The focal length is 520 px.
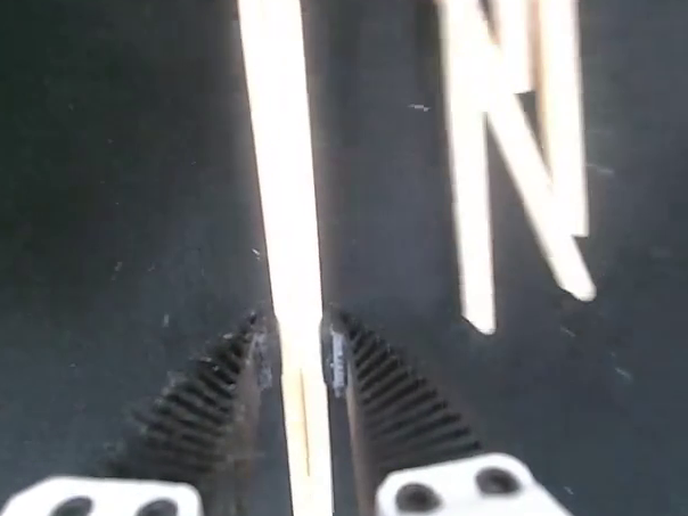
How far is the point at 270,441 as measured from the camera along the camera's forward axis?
6.55 inches

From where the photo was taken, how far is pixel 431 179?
134 mm

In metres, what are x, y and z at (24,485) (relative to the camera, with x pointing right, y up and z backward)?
(-0.110, -0.079, -0.177)

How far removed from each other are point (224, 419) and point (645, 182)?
0.395 ft

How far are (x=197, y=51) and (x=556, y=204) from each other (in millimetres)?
98

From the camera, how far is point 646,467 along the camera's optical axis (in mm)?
189

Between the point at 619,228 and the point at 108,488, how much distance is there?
136mm

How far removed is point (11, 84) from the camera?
11.9 cm

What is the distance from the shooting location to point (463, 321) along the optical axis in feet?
0.511

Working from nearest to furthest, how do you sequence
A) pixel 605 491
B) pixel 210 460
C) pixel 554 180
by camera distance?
pixel 210 460
pixel 554 180
pixel 605 491

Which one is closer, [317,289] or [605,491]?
[317,289]

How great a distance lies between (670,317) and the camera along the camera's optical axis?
0.521 feet

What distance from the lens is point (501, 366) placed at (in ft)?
0.539

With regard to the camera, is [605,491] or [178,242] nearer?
[178,242]

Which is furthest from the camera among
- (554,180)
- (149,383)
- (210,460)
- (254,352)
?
(149,383)

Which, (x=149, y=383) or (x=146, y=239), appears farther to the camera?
(x=149, y=383)

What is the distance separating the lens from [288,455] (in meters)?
0.155

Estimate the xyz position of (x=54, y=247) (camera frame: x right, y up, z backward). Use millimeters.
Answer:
(-78, 3, -138)

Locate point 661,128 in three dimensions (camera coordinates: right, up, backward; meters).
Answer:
(0.079, 0.033, -0.131)

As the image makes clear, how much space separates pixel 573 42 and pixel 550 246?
0.053 m

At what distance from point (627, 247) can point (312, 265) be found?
0.289ft

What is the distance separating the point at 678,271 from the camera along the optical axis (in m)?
0.151
